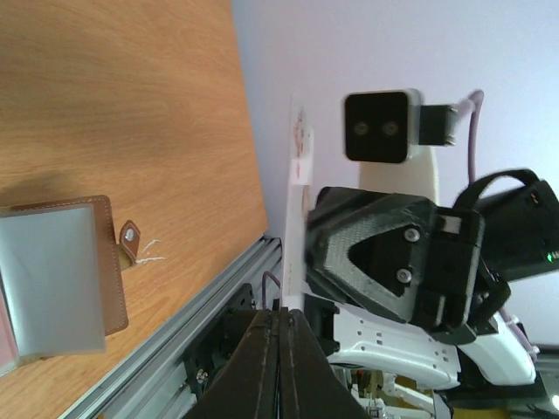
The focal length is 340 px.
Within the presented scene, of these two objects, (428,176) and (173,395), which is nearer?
(428,176)

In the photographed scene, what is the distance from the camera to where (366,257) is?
18.9 centimetres

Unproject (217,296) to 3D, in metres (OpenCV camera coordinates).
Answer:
(-0.083, 0.125, 0.478)

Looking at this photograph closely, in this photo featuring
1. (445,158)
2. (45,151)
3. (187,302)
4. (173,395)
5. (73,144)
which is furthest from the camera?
(445,158)

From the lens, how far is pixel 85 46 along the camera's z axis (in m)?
0.298

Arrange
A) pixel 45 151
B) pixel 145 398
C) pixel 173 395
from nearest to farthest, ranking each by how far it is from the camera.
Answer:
pixel 45 151 → pixel 145 398 → pixel 173 395

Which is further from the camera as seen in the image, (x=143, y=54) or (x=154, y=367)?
(x=143, y=54)

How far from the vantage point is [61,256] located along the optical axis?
0.208 metres

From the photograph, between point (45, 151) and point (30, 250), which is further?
point (45, 151)

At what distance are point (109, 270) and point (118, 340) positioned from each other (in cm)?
9.2

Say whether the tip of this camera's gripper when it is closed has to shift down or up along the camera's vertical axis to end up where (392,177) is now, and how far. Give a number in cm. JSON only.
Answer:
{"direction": "up", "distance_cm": 5.2}

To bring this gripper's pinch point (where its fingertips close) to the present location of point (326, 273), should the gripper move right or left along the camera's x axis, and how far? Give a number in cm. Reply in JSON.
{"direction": "right", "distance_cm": 1.9}

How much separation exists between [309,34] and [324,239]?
0.611 m

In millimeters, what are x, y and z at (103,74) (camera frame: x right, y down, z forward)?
(-161, -123, 316)

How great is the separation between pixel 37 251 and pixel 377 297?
200 mm

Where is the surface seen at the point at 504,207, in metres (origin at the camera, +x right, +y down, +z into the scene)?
(0.155, 0.000, 0.231)

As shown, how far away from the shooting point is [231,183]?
1.848ft

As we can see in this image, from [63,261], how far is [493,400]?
0.509 meters

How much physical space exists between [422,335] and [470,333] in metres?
0.198

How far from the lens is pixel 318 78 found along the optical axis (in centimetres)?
65.5

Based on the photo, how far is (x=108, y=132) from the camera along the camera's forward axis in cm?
31.4

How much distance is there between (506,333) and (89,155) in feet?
1.472

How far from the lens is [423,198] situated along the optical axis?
0.174 meters

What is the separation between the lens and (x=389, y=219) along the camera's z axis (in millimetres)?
158

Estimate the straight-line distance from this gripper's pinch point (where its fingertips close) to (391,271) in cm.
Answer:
10.1

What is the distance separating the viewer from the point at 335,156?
68.2cm

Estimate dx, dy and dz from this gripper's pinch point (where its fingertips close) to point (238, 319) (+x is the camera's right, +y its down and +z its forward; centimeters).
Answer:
(-5.2, 11.6, 35.7)
